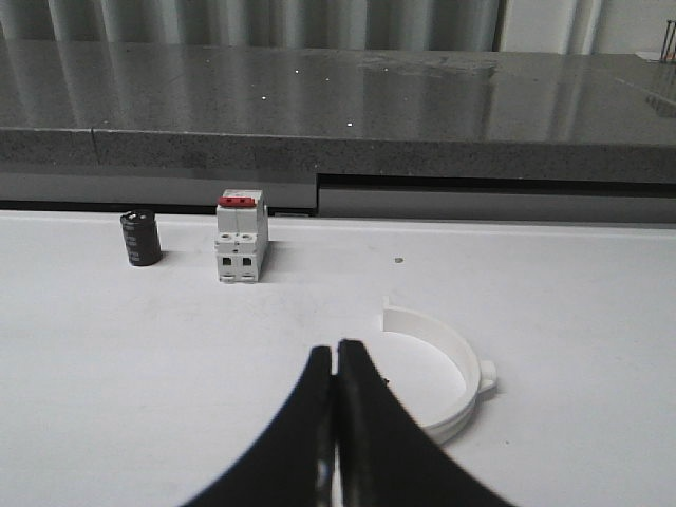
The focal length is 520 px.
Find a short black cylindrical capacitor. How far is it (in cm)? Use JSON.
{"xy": [139, 226], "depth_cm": 47.1}
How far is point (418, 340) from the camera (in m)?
0.401
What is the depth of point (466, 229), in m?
0.567
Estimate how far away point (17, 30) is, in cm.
105.6
